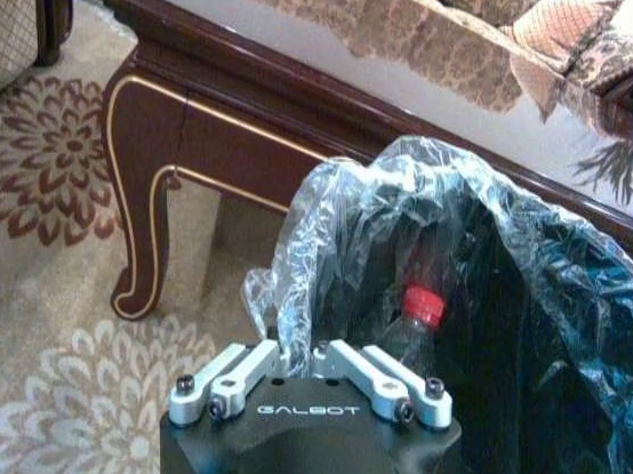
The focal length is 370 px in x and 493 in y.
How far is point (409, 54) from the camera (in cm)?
73.3
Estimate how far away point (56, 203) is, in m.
0.871
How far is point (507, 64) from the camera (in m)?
1.017
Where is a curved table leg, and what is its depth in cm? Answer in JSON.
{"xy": [144, 109], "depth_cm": 54.7}
